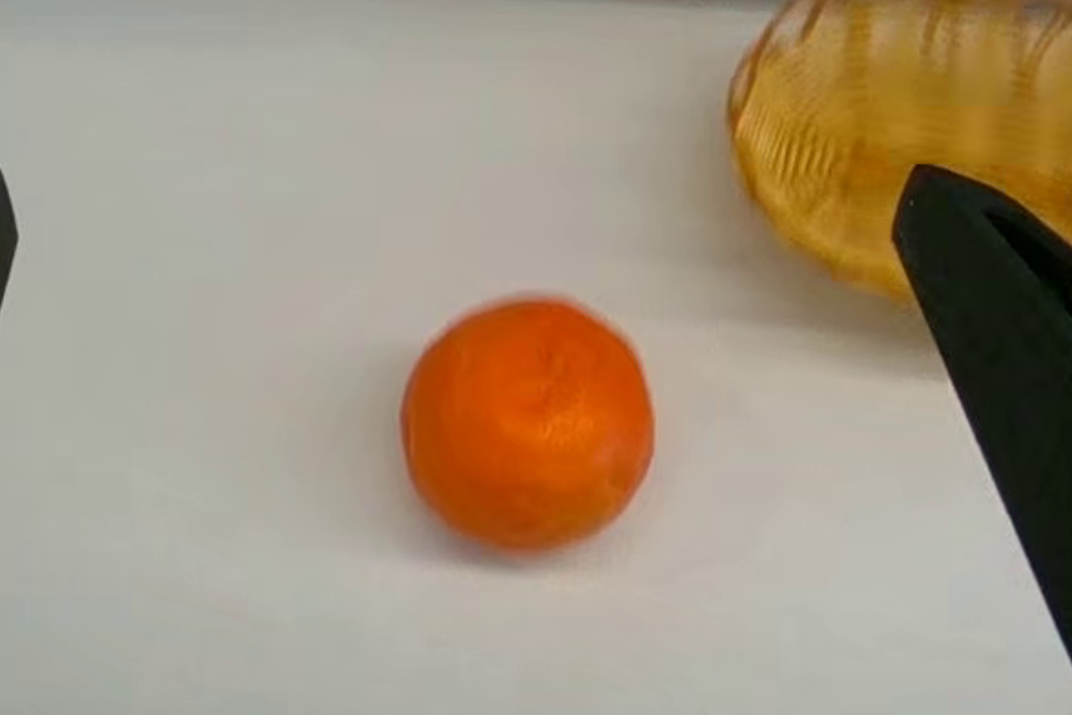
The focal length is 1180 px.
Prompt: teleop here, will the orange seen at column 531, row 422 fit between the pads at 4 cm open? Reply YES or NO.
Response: NO

